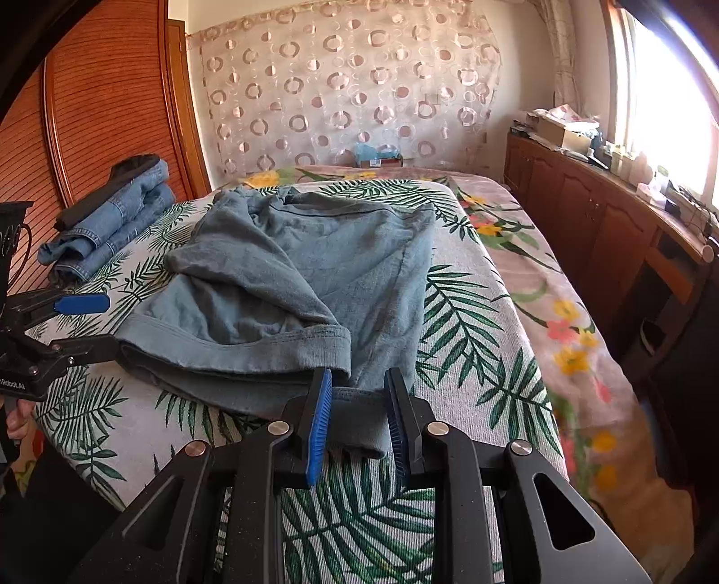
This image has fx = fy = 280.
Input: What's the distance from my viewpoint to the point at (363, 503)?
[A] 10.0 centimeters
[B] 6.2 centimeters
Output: A
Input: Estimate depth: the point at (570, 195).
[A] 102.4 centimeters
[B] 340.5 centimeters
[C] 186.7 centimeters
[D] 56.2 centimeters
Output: A
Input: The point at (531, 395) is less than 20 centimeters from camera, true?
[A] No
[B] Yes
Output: B
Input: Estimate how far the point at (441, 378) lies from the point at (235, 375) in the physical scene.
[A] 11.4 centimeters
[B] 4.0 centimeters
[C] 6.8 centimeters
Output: A
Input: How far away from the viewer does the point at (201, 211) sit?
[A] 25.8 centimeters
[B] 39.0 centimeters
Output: B
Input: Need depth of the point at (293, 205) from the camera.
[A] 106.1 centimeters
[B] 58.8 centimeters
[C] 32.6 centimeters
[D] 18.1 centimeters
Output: C
